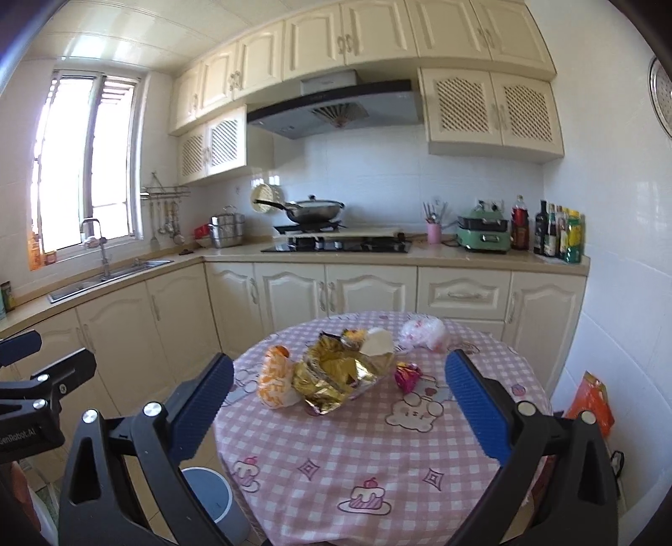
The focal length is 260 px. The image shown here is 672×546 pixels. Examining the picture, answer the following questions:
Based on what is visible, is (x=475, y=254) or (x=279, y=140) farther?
(x=279, y=140)

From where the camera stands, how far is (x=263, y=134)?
1.582 metres

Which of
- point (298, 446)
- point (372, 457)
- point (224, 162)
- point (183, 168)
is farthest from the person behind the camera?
point (183, 168)

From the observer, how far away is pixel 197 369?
1394 millimetres

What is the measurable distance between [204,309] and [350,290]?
956 mm

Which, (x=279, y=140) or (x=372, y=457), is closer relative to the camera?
(x=372, y=457)

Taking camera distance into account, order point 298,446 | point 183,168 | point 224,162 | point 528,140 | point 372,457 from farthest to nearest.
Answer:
point 183,168, point 224,162, point 528,140, point 298,446, point 372,457

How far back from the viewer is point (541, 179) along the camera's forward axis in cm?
115.6

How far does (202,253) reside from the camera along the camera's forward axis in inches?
60.14

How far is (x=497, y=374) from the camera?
37.8cm

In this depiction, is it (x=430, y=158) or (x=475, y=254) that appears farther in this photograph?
(x=430, y=158)

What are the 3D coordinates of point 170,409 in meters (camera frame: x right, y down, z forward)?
(-0.059, 0.045, 0.068)

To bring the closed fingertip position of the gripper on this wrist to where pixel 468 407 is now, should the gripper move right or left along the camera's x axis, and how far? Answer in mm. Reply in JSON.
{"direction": "right", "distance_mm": 53}

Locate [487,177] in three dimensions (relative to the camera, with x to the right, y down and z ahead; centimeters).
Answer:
(90.4, -63.1, 129.5)

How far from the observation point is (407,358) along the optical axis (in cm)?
47.7

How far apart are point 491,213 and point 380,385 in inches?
39.22

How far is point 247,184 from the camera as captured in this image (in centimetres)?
186.3

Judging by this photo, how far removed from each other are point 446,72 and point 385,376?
1434 millimetres

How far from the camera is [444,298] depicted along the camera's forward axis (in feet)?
3.364

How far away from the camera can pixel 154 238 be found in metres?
1.583

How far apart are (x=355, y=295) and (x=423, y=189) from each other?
822 millimetres

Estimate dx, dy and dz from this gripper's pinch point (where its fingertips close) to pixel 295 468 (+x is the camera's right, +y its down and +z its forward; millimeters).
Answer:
(-52, 185, 116)

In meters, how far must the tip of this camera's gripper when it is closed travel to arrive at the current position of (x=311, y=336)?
0.475

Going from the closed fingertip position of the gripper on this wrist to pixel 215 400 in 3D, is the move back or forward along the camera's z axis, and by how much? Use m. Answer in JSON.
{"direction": "back", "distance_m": 0.038}

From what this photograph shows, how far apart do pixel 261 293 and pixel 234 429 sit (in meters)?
1.085

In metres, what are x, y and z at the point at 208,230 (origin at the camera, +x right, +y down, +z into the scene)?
(-1.025, -0.398, 1.836)

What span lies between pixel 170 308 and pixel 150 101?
1655 millimetres
